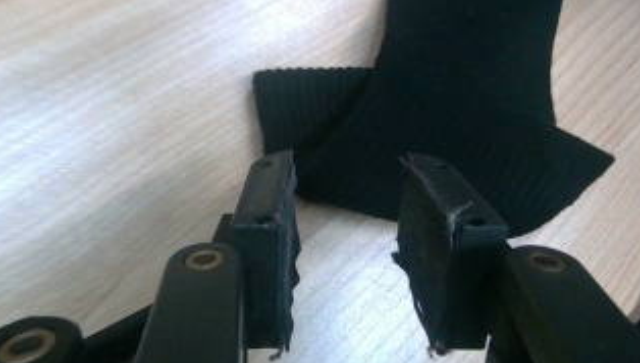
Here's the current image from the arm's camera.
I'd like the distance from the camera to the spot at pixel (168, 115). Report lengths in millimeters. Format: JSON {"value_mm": 138}
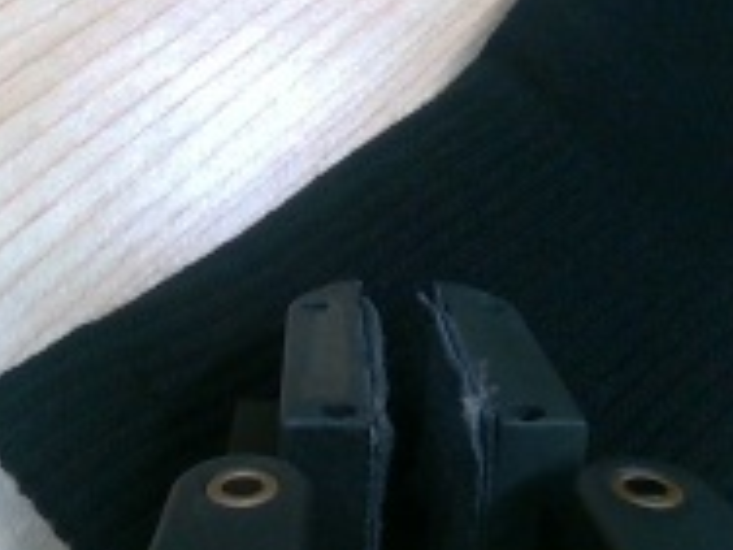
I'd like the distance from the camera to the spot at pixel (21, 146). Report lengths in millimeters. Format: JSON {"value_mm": 122}
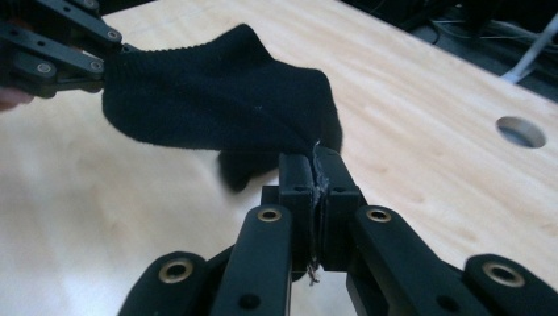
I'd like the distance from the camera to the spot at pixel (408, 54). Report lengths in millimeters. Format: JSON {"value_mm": 414}
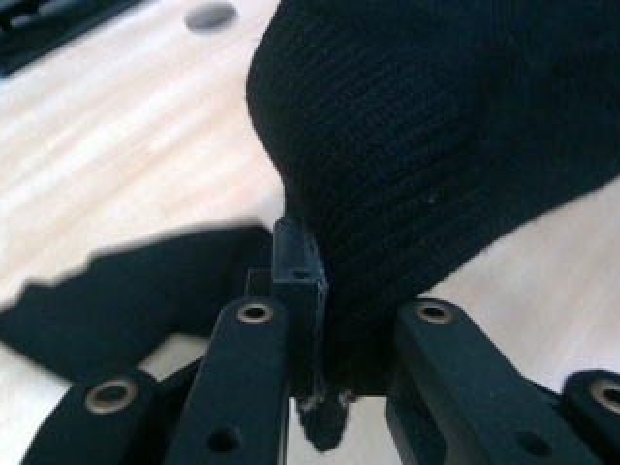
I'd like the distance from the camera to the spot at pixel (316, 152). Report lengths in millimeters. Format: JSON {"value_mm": 90}
